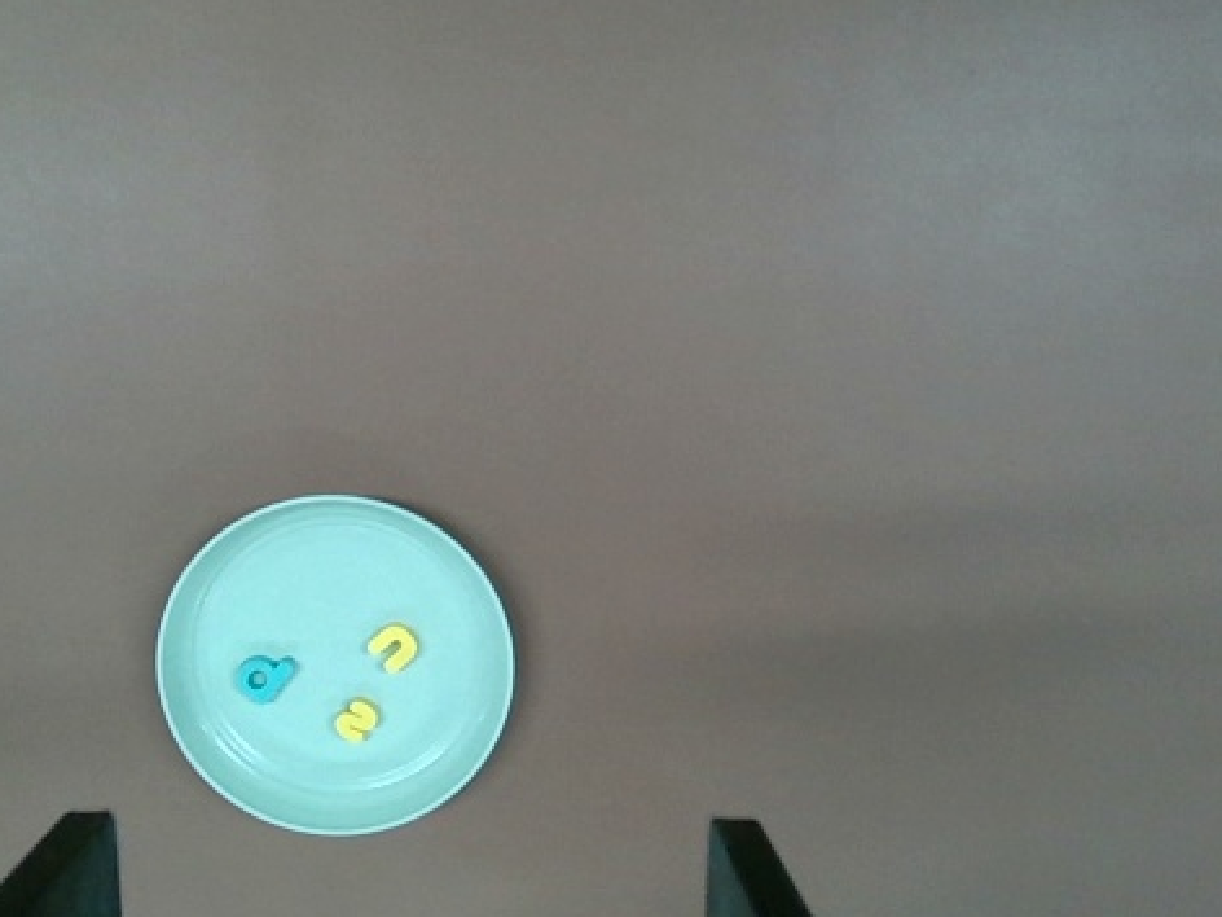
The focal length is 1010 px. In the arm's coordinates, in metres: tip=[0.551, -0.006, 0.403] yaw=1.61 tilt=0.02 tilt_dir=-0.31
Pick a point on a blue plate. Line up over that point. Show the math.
Blue plate: pixel (335, 724)
Where the gripper would land: (466, 486)
Gap right in the picture ≈ -0.077 m
Gap up in the picture ≈ -0.138 m
Picture right, in the arm's axes = (cos(yaw), sin(yaw)) = (cos(1.61), sin(1.61)) = (-0.039, 0.999)
Picture up, in the arm's axes = (-sin(yaw), cos(yaw)) = (-0.999, -0.039)
Move = gap right × picture right + gap up × picture up = -0.077 × (-0.039, 0.999) + (-0.138) × (-0.999, -0.039) = (0.141, -0.072) m
Goal = tip + move = (0.551, -0.006) + (0.141, -0.072) = (0.692, -0.078) m
Distance to move = √(0.141² + (-0.072)²) = 0.158 m
Lined up already (within 0.02 m)? 0.158 ≥ 0.02, so no
